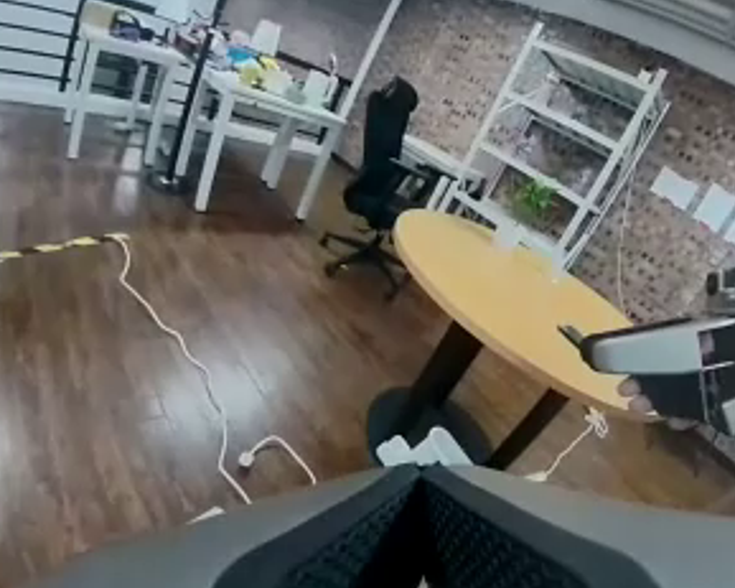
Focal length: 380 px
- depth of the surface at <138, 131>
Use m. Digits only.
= 2.65
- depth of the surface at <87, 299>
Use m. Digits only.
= 1.26
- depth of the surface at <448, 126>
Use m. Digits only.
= 3.47
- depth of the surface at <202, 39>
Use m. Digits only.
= 2.36
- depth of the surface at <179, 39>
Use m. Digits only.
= 2.46
